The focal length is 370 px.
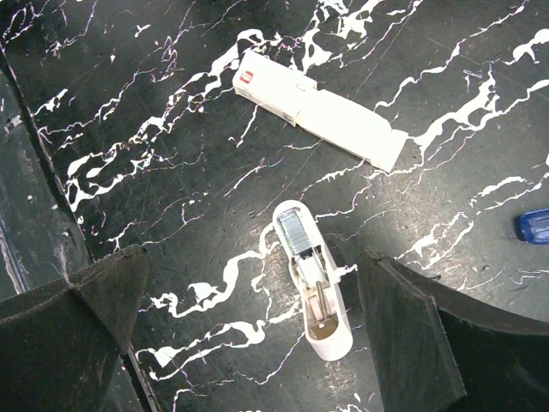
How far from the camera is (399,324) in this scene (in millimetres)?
102

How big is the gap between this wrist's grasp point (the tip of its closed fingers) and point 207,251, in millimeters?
146

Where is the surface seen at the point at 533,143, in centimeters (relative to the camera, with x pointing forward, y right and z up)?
(23.6, 16.4, 3.9)

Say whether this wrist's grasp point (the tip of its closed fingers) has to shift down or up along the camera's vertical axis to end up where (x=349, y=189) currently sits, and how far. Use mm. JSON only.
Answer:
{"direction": "up", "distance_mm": 31}

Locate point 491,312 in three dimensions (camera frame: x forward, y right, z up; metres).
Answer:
(0.079, 0.046, -0.023)

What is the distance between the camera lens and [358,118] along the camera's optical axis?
0.820ft

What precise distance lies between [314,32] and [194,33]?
0.320 ft

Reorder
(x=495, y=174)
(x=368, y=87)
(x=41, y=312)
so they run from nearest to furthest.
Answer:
(x=41, y=312)
(x=495, y=174)
(x=368, y=87)

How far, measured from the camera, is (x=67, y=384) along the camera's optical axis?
88mm

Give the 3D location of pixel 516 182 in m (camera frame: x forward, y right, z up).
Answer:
(0.238, 0.155, 0.015)

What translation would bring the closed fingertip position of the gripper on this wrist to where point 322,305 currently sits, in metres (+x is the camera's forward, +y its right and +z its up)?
(0.075, 0.039, -0.041)

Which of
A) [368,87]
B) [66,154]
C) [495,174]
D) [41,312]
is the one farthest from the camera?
[66,154]

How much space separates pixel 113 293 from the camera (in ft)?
0.38

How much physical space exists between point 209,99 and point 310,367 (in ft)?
0.71

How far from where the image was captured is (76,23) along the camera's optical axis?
32.7 centimetres

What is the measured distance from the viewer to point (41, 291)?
3.77 inches

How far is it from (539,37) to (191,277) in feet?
0.95

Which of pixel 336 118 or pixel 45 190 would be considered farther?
pixel 45 190

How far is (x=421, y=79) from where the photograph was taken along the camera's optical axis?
0.26m

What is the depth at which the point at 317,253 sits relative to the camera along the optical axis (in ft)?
0.83

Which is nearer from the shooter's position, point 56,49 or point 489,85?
point 489,85

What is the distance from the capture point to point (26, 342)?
74 millimetres

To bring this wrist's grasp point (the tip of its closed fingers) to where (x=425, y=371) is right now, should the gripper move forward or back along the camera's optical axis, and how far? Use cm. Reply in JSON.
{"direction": "back", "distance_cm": 6.3}

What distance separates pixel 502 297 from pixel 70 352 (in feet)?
0.81

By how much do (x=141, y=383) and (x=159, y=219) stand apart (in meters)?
0.14

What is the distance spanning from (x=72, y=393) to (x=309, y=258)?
17.5 cm

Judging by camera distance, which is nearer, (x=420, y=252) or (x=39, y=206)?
(x=420, y=252)
